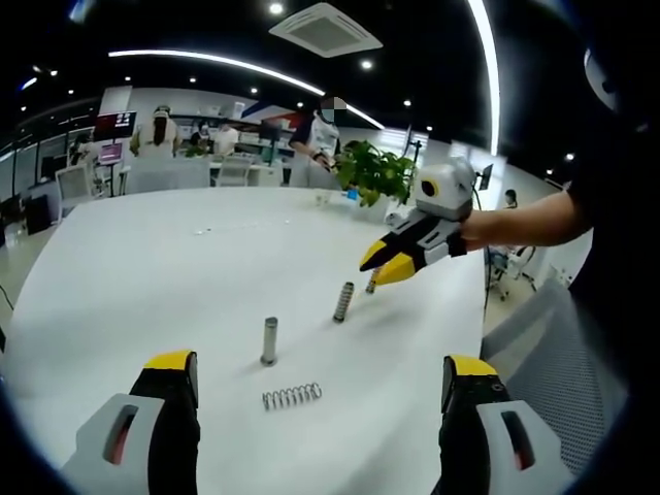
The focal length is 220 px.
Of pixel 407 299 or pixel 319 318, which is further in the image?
pixel 407 299

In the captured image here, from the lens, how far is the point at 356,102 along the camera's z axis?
4.190m

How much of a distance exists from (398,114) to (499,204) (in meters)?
3.046

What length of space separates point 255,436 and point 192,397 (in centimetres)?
10.2

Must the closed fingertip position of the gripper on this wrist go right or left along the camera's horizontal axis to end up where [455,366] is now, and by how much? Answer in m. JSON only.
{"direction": "right", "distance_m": 0.059}

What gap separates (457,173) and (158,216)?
2.285 feet

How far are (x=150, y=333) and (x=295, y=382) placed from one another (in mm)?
171

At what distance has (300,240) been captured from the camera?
521mm

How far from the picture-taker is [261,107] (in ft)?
13.841

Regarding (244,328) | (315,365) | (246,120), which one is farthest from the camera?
(246,120)

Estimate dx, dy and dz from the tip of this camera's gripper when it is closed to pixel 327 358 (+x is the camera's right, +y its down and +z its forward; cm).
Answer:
(-0.3, 5.4, 10.4)

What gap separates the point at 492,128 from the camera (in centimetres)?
281.8

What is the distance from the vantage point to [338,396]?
0.176 metres

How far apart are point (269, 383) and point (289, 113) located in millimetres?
5916

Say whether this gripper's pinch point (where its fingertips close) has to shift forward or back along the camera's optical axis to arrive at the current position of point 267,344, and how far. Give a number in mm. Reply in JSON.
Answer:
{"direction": "forward", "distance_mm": 68}

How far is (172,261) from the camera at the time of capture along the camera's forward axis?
1.023 ft

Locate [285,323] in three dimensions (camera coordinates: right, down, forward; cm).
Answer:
(-5.1, 8.4, 25.8)

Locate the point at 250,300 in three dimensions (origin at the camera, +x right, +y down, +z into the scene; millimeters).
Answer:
(-104, 62, 281)

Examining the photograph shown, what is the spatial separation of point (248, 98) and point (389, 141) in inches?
140.60

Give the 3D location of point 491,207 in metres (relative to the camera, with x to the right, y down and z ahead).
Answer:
(3.569, -1.027, 3.655)

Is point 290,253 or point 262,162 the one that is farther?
point 262,162

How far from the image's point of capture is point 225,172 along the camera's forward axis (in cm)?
249.6

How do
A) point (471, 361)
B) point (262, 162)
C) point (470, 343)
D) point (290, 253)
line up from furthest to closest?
point (262, 162) > point (290, 253) > point (470, 343) > point (471, 361)

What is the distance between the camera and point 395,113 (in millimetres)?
4118

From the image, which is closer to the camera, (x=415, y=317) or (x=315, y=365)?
(x=315, y=365)

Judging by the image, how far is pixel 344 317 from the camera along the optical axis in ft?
0.962

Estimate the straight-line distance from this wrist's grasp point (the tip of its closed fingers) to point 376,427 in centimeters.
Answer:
10.9
